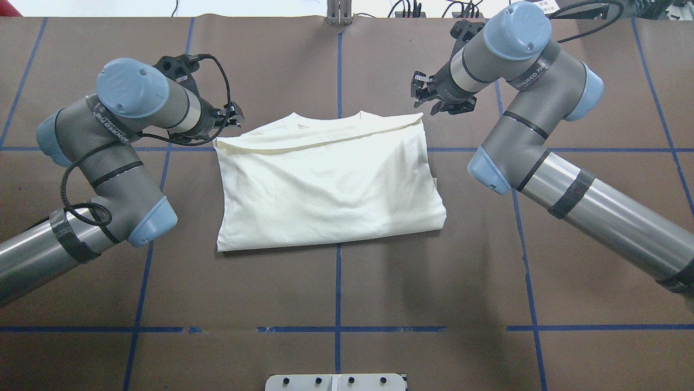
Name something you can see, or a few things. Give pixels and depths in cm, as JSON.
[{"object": "aluminium frame post", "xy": [339, 12], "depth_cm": 99.1}]
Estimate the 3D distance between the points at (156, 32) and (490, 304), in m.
1.075
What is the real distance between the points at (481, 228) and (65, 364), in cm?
87.9
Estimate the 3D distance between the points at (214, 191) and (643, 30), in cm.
120.3
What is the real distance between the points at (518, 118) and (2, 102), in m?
1.169
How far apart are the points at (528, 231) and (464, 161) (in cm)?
21.0
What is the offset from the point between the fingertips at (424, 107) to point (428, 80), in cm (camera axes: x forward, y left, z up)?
-11.0, 1.6, 2.5
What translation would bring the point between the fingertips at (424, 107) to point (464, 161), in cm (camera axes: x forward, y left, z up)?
7.0, -10.7, -11.0
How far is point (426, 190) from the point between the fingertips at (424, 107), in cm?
18.2
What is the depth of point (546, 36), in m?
0.500
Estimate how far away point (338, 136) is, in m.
0.894
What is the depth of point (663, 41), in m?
1.028
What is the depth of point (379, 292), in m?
0.785
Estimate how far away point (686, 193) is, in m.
0.864
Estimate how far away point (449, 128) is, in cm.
92.6
